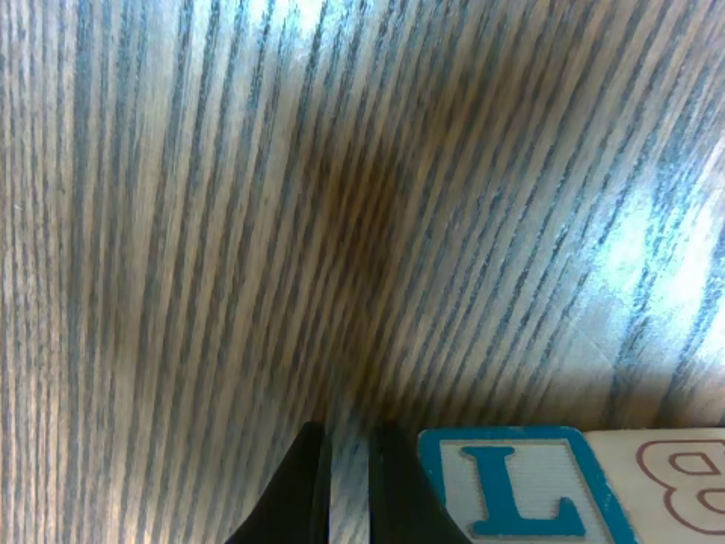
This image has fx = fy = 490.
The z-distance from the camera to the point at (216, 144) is 7.7 centimetres.
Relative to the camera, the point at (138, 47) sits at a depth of 7.2 centimetres.
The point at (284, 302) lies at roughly 8.6 centimetres from the camera.
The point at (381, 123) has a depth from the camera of 7.4 centimetres.
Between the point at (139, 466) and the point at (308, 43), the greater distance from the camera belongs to the point at (139, 466).
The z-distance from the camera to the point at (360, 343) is 8.9 centimetres.
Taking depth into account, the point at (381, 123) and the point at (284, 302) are 3.5 centimetres apart.
